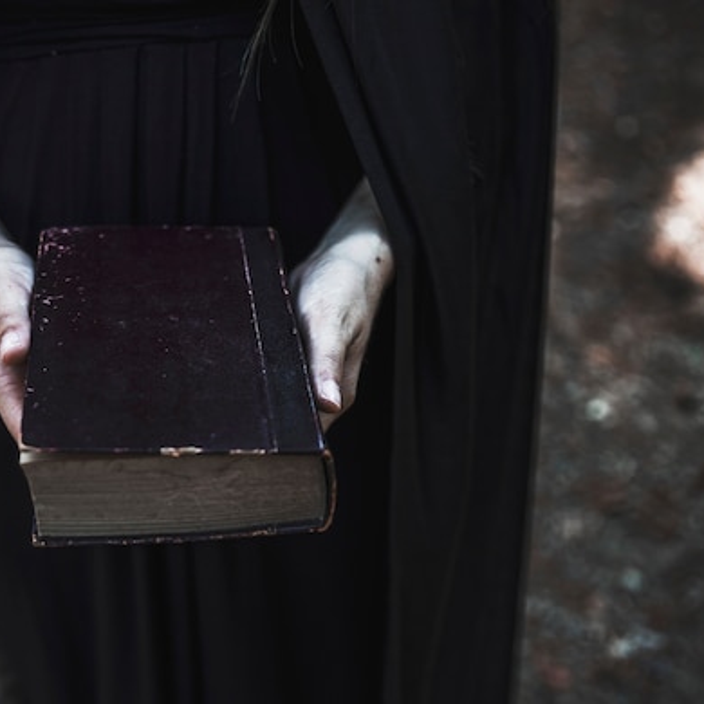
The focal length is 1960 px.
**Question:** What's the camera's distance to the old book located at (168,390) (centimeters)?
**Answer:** Around 104.6 centimeters

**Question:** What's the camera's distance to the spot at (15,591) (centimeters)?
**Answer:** Around 137.1 centimeters

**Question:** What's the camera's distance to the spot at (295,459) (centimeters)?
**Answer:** Around 103.1 centimeters

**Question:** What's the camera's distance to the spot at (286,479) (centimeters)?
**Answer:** Around 104.3 centimeters

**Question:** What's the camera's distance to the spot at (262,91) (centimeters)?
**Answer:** Around 122.6 centimeters

